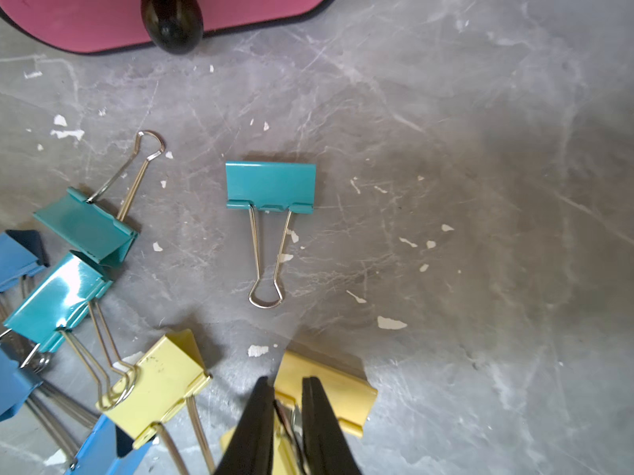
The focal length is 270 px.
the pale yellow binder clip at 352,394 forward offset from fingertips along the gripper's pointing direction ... 1.1 in
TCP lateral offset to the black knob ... Left 2.3 in
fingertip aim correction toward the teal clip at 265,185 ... Left 0.4 in, up 1.8 in
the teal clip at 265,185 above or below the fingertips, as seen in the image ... Above
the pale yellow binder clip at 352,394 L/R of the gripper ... Right
